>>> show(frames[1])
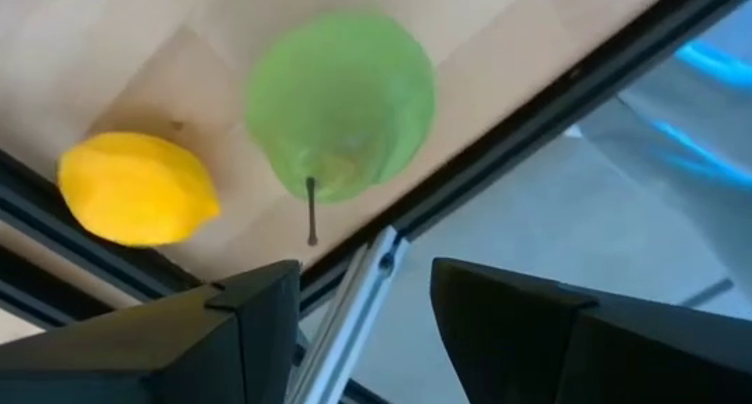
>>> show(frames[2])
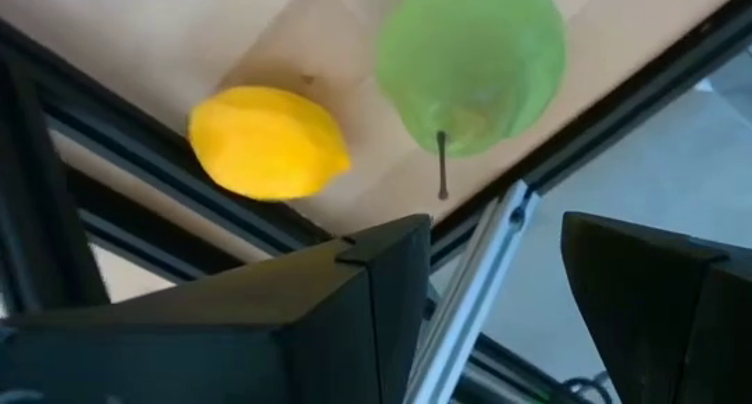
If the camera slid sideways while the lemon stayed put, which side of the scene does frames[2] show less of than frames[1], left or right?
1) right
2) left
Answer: 1
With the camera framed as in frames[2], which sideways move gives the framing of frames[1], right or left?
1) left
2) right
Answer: 2
